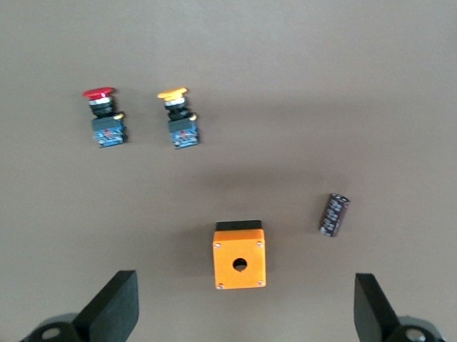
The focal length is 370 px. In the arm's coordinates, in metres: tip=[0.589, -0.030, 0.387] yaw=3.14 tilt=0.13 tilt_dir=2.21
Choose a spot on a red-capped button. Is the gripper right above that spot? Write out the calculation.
Red-capped button: pixel (96, 93)
Where the gripper would land: (243, 131)
Error right in the image: about -0.192 m
Error up in the image: about 0.061 m
Image right, in the arm's axes = (cos(yaw), sin(yaw)) = (cos(3.14), sin(3.14)) = (-1.000, 0.002)
Image up, in the arm's axes = (-sin(yaw), cos(yaw)) = (-0.002, -1.000)
Move = error right * image right + error up * image up = -0.192 * (-1.000, 0.002) + 0.061 * (-0.002, -1.000) = (0.192, -0.061) m
Goal = tip + move = (0.589, -0.030) + (0.192, -0.061) = (0.781, -0.091) m
Distance to move = sqrt(0.192^2 + (-0.061)^2) = 0.201 m
Lined up (within 0.02 m)? 0.201 >= 0.02, so no
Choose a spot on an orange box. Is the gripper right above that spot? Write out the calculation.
Orange box: pixel (238, 241)
Where the gripper would land: (243, 131)
Error right in the image: about -0.012 m
Error up in the image: about -0.147 m
Image right, in the arm's axes = (cos(yaw), sin(yaw)) = (cos(3.14), sin(3.14)) = (-1.000, 0.002)
Image up, in the arm's axes = (-sin(yaw), cos(yaw)) = (-0.002, -1.000)
Move = error right * image right + error up * image up = -0.012 * (-1.000, 0.002) + (-0.147) * (-0.002, -1.000) = (0.012, 0.147) m
Goal = tip + move = (0.589, -0.030) + (0.012, 0.147) = (0.601, 0.117) m
Distance to move = sqrt(0.012^2 + 0.147^2) = 0.147 m
Lined up (within 0.02 m)? 0.147 >= 0.02, so no
